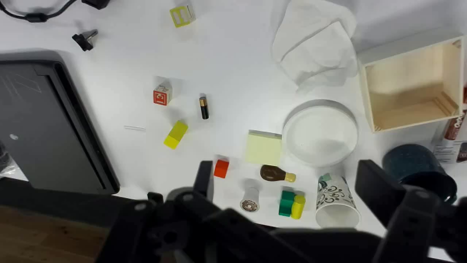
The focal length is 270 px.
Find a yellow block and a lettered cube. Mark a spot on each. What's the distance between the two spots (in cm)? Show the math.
Yellow block: at (177, 132), depth: about 58.2 cm
Lettered cube: at (162, 91), depth: about 54.0 cm
Offset across the image: about 8.5 cm
Depth offset = 58.2 - 54.0 = 4.2 cm
Total distance = sqrt(offset across the image^2 + depth offset^2) = sqrt(8.5^2 + 4.2^2) = 9.5 cm
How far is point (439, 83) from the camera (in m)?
0.466
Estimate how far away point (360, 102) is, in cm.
50.9
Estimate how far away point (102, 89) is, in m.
0.600
